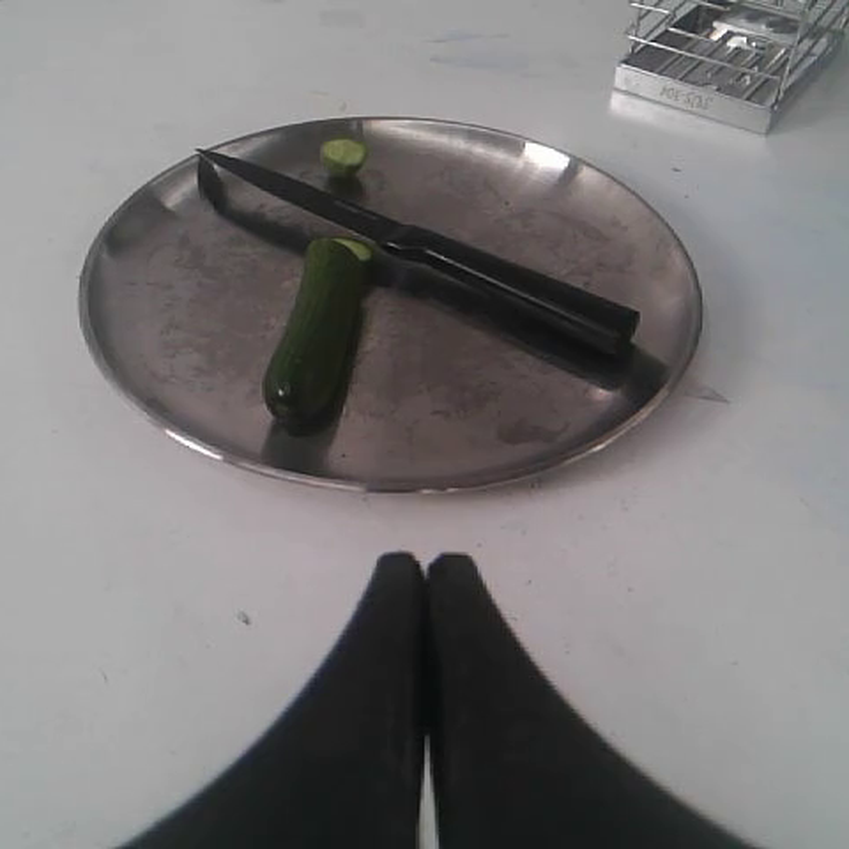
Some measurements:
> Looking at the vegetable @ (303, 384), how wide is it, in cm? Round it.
3 cm
